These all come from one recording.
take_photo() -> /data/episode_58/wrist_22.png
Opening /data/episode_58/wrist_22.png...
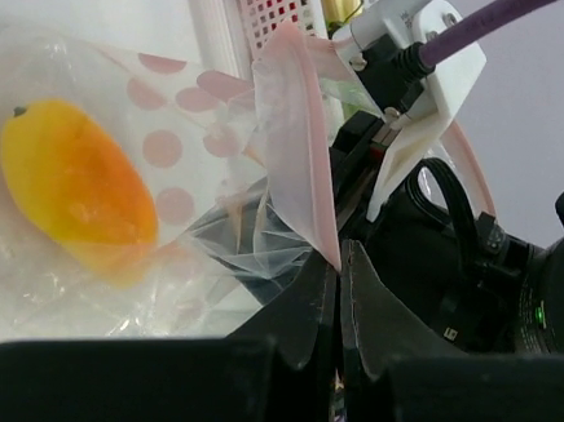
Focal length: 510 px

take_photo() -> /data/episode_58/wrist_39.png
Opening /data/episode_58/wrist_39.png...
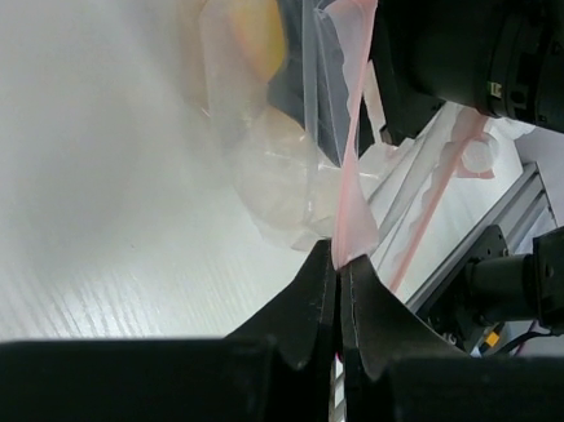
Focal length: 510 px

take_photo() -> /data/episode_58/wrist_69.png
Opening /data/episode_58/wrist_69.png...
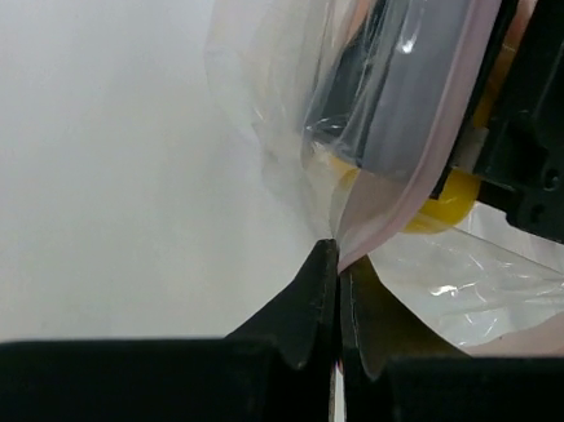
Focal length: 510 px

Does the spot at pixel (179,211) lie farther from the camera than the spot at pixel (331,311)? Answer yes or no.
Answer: Yes
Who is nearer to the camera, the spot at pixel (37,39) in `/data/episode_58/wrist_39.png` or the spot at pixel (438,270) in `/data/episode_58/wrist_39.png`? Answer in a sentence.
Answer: Of the spot at pixel (438,270) in `/data/episode_58/wrist_39.png` and the spot at pixel (37,39) in `/data/episode_58/wrist_39.png`, the one nearer the lens is the spot at pixel (37,39) in `/data/episode_58/wrist_39.png`.
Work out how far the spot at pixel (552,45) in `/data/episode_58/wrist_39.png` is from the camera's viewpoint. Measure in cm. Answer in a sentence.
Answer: The camera depth at the spot at pixel (552,45) in `/data/episode_58/wrist_39.png` is 15.9 cm.
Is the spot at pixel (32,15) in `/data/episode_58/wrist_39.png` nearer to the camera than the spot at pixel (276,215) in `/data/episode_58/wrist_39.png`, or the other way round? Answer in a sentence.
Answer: Between the spot at pixel (276,215) in `/data/episode_58/wrist_39.png` and the spot at pixel (32,15) in `/data/episode_58/wrist_39.png`, the lens is nearest to the spot at pixel (32,15) in `/data/episode_58/wrist_39.png`.
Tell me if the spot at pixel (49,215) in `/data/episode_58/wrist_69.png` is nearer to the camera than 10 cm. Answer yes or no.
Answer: No
